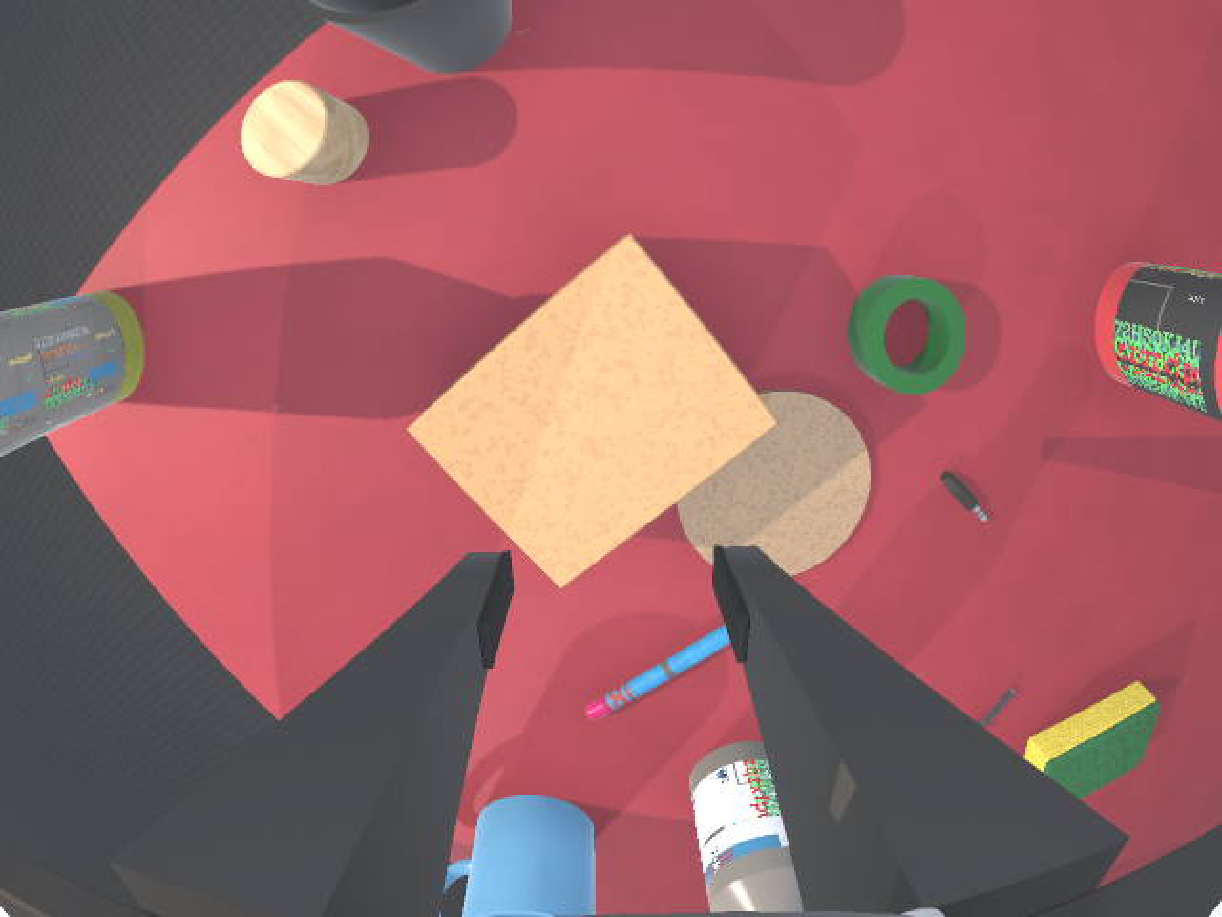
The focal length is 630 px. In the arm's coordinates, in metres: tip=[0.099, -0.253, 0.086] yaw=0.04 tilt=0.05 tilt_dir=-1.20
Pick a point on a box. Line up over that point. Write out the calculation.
Box: at (594, 415)
Spot straight below the gripper: (605, 441)
Offset right in the picture ≈ -0.003 m
Offset up in the picture ≈ 0.009 m
Picture right, in the arm's axes = (cos(yaw), sin(yaw)) = (cos(0.04), sin(0.04)) = (0.999, 0.040)
Picture up, in the arm's axes = (-sin(yaw), cos(yaw)) = (-0.040, 0.999)
Move = offset right · picture right + offset up · picture up = -0.003 · (0.999, 0.040) + 0.009 · (-0.040, 0.999) = (-0.003, 0.009) m
Goal = tip + move = (0.099, -0.253) + (-0.003, 0.009) = (0.096, -0.244) m
Distance to move = √((-0.003)² + 0.009²) = 0.009 m
Lined up to begin with (within 0.02 m)? 0.009 < 0.02, so yes
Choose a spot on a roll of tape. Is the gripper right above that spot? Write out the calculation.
Roll of tape: at (938, 341)
Spot straight below the gripper: (605, 441)
Offset right in the picture ≈ 0.144 m
Offset up in the picture ≈ 0.027 m
Picture right, in the arm's axes = (cos(yaw), sin(yaw)) = (cos(0.04), sin(0.04)) = (0.999, 0.040)
Picture up, in the arm's axes = (-sin(yaw), cos(yaw)) = (-0.040, 0.999)
Move = offset right · picture right + offset up · picture up = 0.144 · (0.999, 0.040) + 0.027 · (-0.040, 0.999) = (0.143, 0.033) m
Goal = tip + move = (0.099, -0.253) + (0.143, 0.033) = (0.242, -0.220) m
Distance to move = √(0.143² + 0.033²) = 0.147 m
Lined up (within 0.02 m)? 0.147 ≥ 0.02, so no
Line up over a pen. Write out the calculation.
Pen: at (659, 673)
Spot straight below the gripper: (605, 441)
Offset right in the picture ≈ 0.024 m
Offset up in the picture ≈ -0.133 m
Picture right, in the arm's axes = (cos(yaw), sin(yaw)) = (cos(0.04), sin(0.04)) = (0.999, 0.040)
Picture up, in the arm's axes = (-sin(yaw), cos(yaw)) = (-0.040, 0.999)
Move = offset right · picture right + offset up · picture up = 0.024 · (0.999, 0.040) + (-0.133) · (-0.040, 0.999) = (0.029, -0.132) m
Goal = tip + move = (0.099, -0.253) + (0.029, -0.132) = (0.128, -0.385) m
Distance to move = √(0.029² + (-0.132)²) = 0.135 m
Lined up to begin with (within 0.02 m)? 0.135 ≥ 0.02, so no
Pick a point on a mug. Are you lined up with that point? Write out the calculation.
Mug: at (529, 860)
Spot straight below the gripper: (605, 441)
Offset right in the picture ≈ -0.047 m
Offset up in the picture ≈ -0.232 m
Picture right, in the arm's axes = (cos(yaw), sin(yaw)) = (cos(0.04), sin(0.04)) = (0.999, 0.040)
Picture up, in the arm's axes = (-sin(yaw), cos(yaw)) = (-0.040, 0.999)
Move = offset right · picture right + offset up · picture up = -0.047 · (0.999, 0.040) + (-0.232) · (-0.040, 0.999) = (-0.038, -0.234) m
Goal = tip + move = (0.099, -0.253) + (-0.038, -0.234) = (0.061, -0.487) m
Distance to move = √((-0.038)² + (-0.234)²) = 0.237 m
Lined up (within 0.02 m)? 0.237 ≥ 0.02, so no
